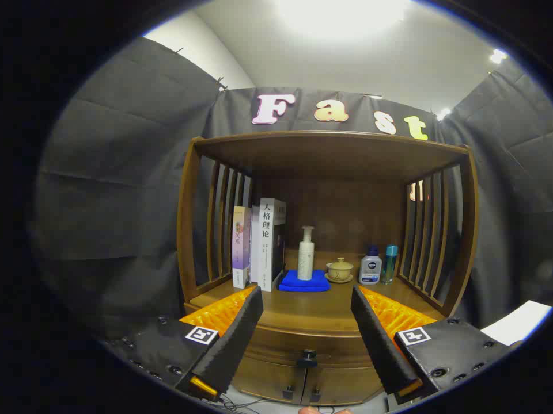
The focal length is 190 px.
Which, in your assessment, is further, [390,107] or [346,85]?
[346,85]

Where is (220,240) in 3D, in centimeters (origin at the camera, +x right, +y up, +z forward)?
(-14.6, -9.6, 46.3)

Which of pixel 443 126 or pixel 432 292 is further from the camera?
pixel 443 126

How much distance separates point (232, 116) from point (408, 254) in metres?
1.39

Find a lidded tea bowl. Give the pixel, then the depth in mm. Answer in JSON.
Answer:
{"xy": [339, 269], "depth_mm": 474}

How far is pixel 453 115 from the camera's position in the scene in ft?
2.75

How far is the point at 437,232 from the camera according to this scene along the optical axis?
0.33 metres

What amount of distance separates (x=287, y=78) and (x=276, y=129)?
5.793 feet

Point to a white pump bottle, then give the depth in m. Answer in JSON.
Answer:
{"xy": [306, 252], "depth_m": 0.497}

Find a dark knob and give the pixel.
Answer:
[307, 359]

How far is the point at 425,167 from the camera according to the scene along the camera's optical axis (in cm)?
32.8

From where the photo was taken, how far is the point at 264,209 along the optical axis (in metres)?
0.45

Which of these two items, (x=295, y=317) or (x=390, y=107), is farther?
(x=390, y=107)

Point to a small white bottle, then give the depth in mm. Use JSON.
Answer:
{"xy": [370, 266], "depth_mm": 457}

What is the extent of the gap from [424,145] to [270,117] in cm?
117.5

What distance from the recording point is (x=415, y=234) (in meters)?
0.42

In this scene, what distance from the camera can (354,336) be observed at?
0.726ft

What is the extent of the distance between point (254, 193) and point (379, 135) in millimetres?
480

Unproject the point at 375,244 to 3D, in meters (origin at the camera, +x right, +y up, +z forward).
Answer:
(0.318, -0.140, 0.538)

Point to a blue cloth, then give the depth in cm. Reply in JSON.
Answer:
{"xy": [304, 286], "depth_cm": 43.4}

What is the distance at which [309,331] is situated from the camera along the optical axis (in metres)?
0.25

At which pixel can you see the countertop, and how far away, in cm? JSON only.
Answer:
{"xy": [307, 307], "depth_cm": 34.4}

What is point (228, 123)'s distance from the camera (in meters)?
1.18
